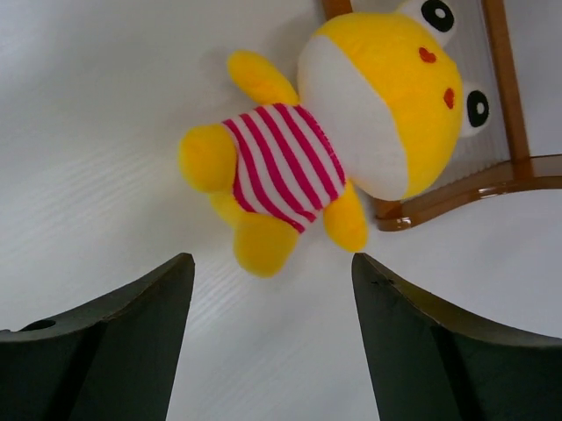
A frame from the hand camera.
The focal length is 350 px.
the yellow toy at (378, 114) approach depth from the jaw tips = 83 millimeters.
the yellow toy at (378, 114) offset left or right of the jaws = 58 millimeters to the right.
